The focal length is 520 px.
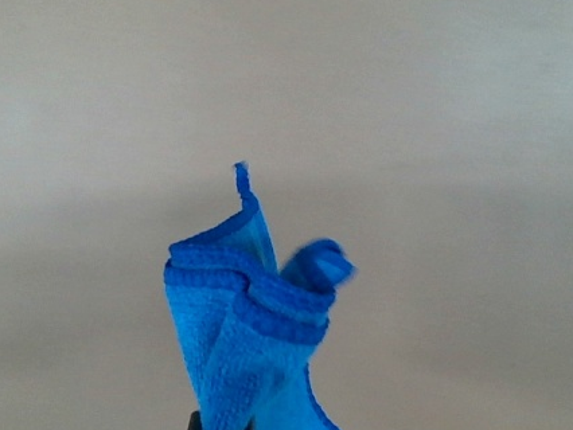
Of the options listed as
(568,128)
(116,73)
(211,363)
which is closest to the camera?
(211,363)

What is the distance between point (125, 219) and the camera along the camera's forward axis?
47.7 centimetres

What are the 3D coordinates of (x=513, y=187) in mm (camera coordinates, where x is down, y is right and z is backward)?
(-20, 170, -402)

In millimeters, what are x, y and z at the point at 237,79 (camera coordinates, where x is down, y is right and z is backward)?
(-111, -41, -437)

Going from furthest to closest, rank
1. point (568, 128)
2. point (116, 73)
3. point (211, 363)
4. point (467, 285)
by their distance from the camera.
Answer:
point (116, 73), point (467, 285), point (568, 128), point (211, 363)

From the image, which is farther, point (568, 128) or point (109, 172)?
point (109, 172)

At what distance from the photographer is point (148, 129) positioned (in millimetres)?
460

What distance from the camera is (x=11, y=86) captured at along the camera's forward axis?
0.481 m

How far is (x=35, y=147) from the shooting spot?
0.485m

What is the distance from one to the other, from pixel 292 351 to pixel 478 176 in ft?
1.038

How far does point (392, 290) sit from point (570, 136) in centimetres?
17.3

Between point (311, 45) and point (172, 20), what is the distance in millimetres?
120

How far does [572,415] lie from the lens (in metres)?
0.415

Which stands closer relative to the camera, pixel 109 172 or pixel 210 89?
pixel 210 89

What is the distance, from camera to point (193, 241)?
0.456 feet

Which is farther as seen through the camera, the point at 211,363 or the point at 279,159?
the point at 279,159

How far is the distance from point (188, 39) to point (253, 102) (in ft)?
0.251

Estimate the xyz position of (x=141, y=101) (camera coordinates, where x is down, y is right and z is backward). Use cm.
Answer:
(-9.9, -12.7, -45.7)

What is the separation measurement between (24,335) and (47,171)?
0.177 meters

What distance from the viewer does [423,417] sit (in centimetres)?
44.2

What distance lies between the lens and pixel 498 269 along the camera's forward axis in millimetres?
413

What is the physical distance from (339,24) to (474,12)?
9.7cm

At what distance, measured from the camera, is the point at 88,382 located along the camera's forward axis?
0.511 m
